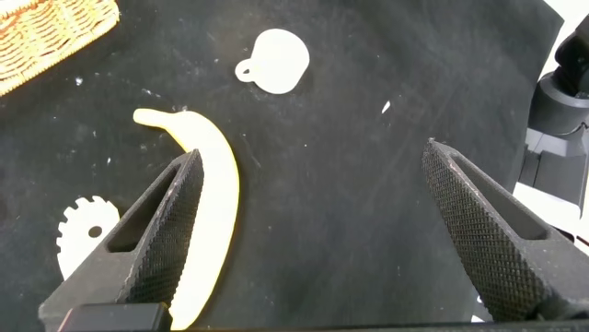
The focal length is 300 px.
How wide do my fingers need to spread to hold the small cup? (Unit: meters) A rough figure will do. ~0.05 m
